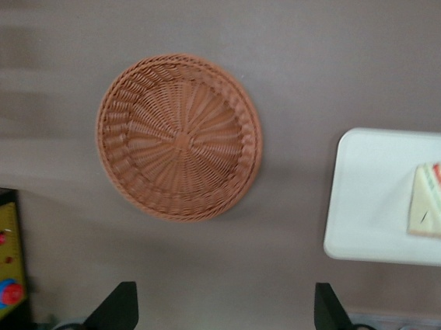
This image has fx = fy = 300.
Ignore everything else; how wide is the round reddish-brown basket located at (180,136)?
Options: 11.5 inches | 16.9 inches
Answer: 11.5 inches
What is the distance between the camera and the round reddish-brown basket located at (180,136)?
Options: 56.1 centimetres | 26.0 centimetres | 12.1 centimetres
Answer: 56.1 centimetres
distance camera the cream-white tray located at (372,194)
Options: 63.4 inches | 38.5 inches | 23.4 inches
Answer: 23.4 inches
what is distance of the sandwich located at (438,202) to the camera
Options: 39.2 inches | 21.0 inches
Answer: 21.0 inches
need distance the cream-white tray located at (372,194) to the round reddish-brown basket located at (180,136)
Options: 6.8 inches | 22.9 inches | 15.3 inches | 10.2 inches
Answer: 15.3 inches
